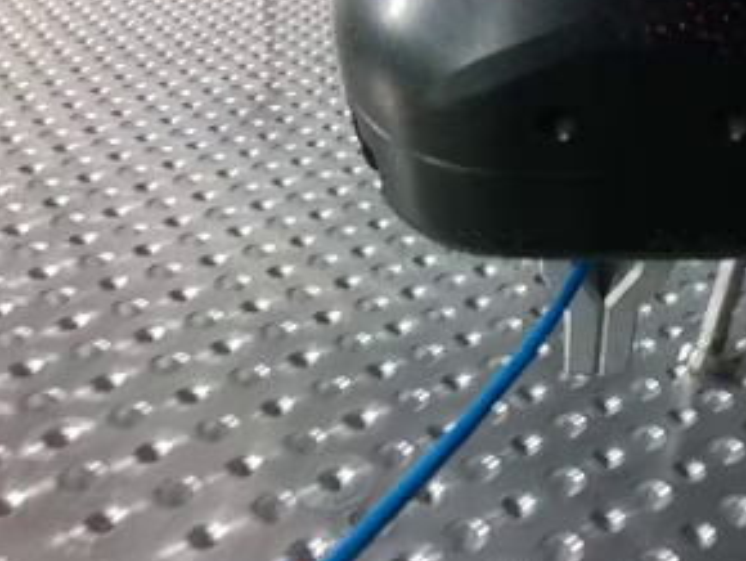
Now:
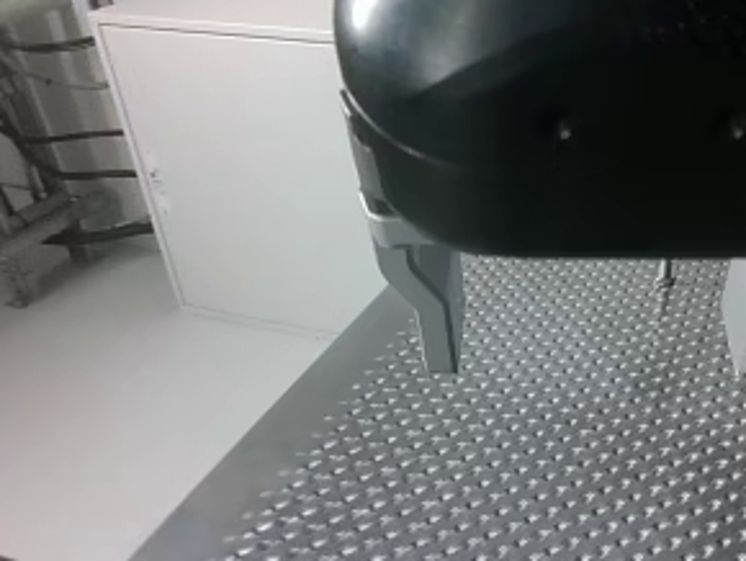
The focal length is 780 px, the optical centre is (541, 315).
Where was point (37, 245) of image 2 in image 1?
out of view
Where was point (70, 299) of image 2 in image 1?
out of view
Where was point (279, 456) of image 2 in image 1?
out of view
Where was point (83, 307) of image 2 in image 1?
out of view
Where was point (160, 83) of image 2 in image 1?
out of view
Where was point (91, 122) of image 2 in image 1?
out of view
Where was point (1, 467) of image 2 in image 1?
out of view
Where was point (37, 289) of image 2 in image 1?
out of view
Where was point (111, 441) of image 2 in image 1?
out of view
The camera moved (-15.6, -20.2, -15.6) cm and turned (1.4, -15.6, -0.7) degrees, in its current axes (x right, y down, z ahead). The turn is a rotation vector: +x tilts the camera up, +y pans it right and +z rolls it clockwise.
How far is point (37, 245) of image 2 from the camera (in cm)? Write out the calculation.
Match in image 1: out of view, so can't triangulate
Depth by eye ≈ 211.0 cm
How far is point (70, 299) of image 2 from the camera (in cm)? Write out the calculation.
Match in image 1: out of view, so can't triangulate
Depth by eye ≈ 204.5 cm
